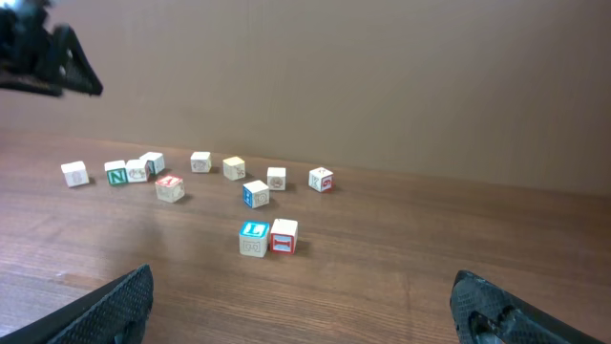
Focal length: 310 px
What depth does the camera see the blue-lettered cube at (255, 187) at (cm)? Its depth is about 47.3 cm.
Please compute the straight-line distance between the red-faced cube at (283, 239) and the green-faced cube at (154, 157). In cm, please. It's about 32.1 cm.
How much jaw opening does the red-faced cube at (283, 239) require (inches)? I'd put it at 1.3 in.
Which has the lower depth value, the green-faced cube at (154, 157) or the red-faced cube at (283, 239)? The red-faced cube is nearer.
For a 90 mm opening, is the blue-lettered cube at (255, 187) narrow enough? yes
